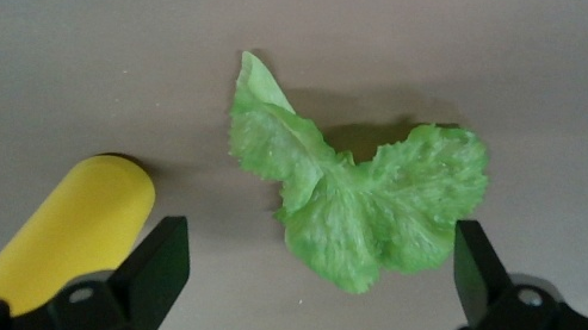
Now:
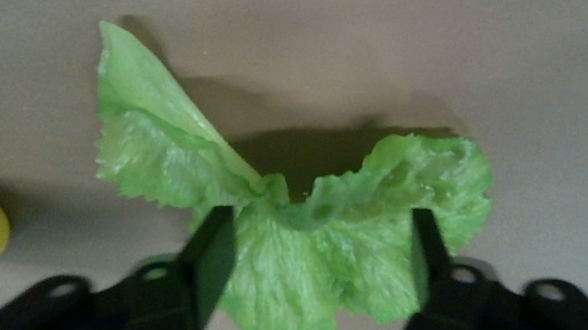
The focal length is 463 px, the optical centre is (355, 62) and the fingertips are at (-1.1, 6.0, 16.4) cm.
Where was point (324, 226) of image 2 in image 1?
[372, 194]
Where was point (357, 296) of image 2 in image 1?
[393, 252]
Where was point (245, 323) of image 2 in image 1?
[317, 263]
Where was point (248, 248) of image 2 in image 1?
[320, 209]
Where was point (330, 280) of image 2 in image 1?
[373, 242]
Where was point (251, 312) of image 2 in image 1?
[322, 255]
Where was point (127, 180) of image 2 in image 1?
[246, 157]
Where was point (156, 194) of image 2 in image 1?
[261, 169]
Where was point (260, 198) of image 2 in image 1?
[331, 172]
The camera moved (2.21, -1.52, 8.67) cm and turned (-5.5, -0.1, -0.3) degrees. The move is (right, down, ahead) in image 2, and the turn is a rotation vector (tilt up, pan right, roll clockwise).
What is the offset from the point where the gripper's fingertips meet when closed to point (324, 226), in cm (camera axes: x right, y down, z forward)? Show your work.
In image 1: (372, 194)
Lens distortion: small
Without the rotation = (372, 194) rotated by (5.5, 0.1, 0.3) degrees = (372, 147)
Shift in y = 147 − 226 = -79 px
Pixels from centre = 147 − 62 = 85 px
Depth = (focal length × move down − pixels from centre × move ahead) ÷ shift = (463 × (-1.52) − 85 × 8.67) ÷ (-79) = (-703.76 − 736.95) ÷ (-79) = -1440.71 ÷ (-79) = 18.2 cm
Right of the camera = (x − centre x) × depth ÷ focal length = (324 − 355) × 18.2 ÷ 463 = -1.2 cm
Down from the camera = (y − centre y) × depth ÷ focal length = (226 − 62) × 18.2 ÷ 463 = 6.4 cm
Offset = (right, down, depth) − fingertips = (-1.2, 6.4, 18.2) − (-1.1, 6.0, 16.4) = (-0.1, 0.4, 1.8) cm
Between the fingers? no
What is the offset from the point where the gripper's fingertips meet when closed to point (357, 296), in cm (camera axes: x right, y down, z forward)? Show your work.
In image 1: (393, 252)
Lens distortion: small
Without the rotation = (393, 252) rotated by (5.5, 0.1, 0.3) degrees = (392, 202)
Shift in y = 202 − 296 = -94 px
Pixels from centre = 202 − 62 = 140 px
Depth = (focal length × move down − pixels from centre × move ahead) ÷ shift = (463 × (-1.52) − 140 × 8.67) ÷ (-94) = (-703.76 − 1213.8) ÷ (-94) = -1917.56 ÷ (-94) = 20.4 cm
Right of the camera = (x − centre x) × depth ÷ focal length = (357 − 355) × 20.4 ÷ 463 = 0.1 cm
Down from the camera = (y − centre y) × depth ÷ focal length = (296 − 62) × 20.4 ÷ 463 = 10.3 cm
Offset = (right, down, depth) − fingertips = (0.1, 10.3, 20.4) − (-1.1, 6.0, 16.4) = (1.2, 4.3, 4.0) cm
Between the fingers? no
